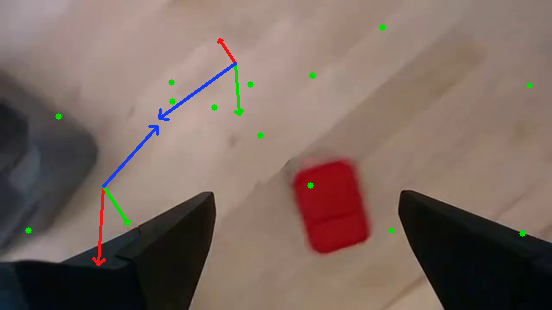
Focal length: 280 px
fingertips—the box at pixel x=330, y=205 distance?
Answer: 9.9 centimeters away.
